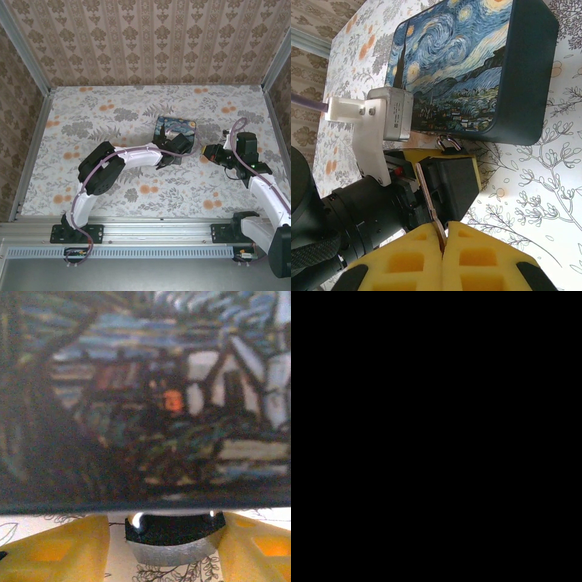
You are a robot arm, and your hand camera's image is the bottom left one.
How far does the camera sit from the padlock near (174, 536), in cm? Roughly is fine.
7cm or so.

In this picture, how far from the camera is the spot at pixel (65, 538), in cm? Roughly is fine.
The camera is 7cm from the spot at pixel (65, 538).

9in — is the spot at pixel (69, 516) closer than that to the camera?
Yes.

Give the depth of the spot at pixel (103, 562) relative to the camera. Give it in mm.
83mm, roughly.

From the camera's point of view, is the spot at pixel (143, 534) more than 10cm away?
No.

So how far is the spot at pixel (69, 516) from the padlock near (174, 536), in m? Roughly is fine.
0.05m or so.

